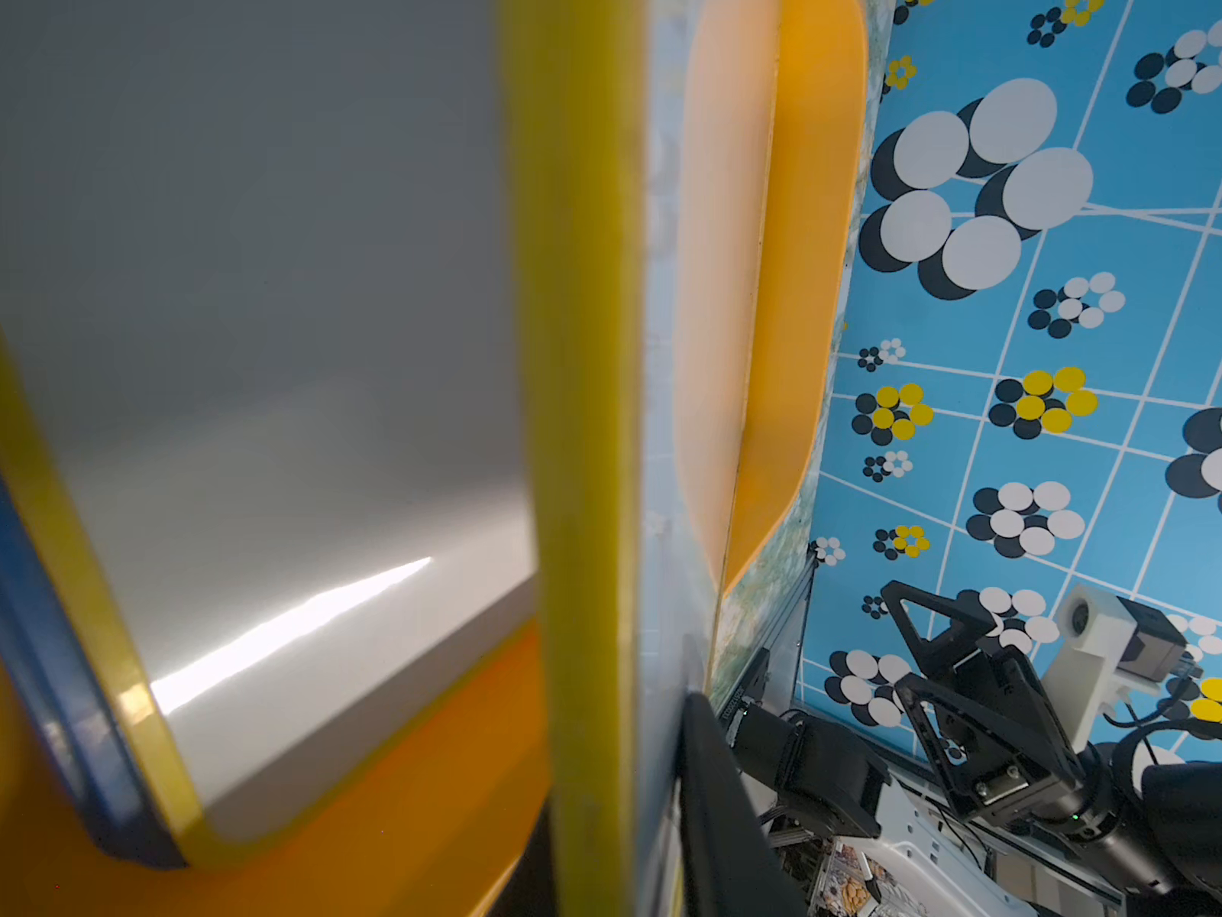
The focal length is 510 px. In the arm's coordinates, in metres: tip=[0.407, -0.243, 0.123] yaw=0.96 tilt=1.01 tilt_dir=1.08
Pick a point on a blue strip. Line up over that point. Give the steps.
Blue strip: at (87, 775)
Spot straight below the gripper: (363, 564)
Error right in the picture ≈ -0.057 m
Error up in the picture ≈ -0.009 m
Picture right, in the arm's axes = (cos(yaw), sin(yaw)) = (cos(0.96), sin(0.96)) = (0.574, 0.819)
Picture up, in the arm's axes = (-sin(yaw), cos(yaw)) = (-0.819, 0.574)
Move = error right × picture right + error up × picture up = -0.057 × (0.574, 0.819) + (-0.009) × (-0.819, 0.574) = (-0.025, -0.052) m
Goal = tip + move = (0.407, -0.243) + (-0.025, -0.052) = (0.382, -0.295) m
Distance to move = √((-0.025)² + (-0.052)²) = 0.058 m
Already lined up (within 0.02 m)? 0.058 ≥ 0.02, so no
